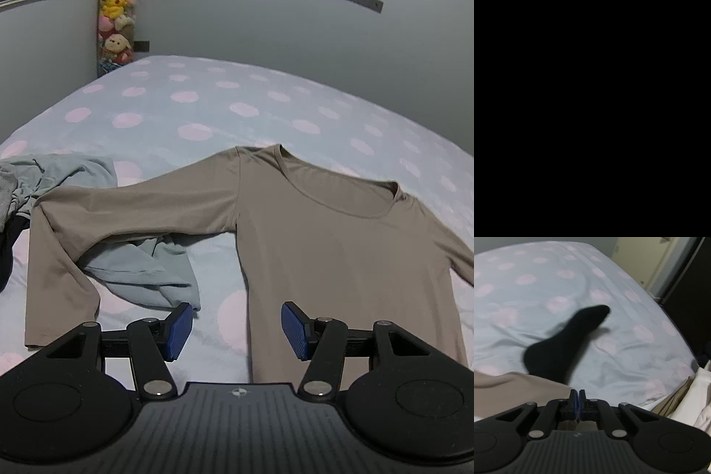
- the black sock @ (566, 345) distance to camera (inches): 10
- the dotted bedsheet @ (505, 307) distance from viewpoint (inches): 12
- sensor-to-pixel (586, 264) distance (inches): 21
